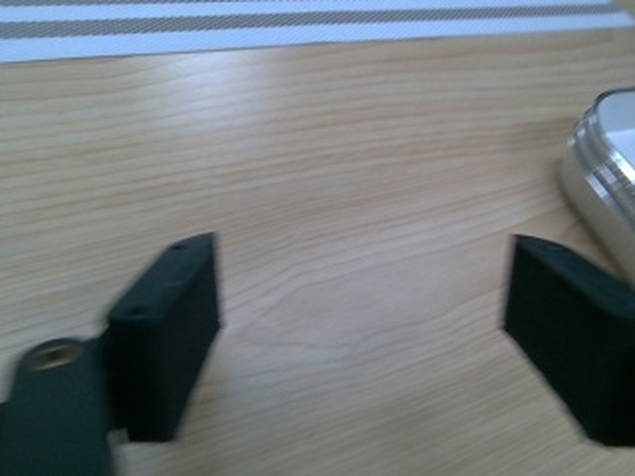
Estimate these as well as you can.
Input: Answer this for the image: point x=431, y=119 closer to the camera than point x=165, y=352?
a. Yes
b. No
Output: b.
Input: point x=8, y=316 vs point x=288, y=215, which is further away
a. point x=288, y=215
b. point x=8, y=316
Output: a.
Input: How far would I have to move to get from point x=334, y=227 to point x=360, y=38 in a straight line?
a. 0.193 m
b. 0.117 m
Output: b.
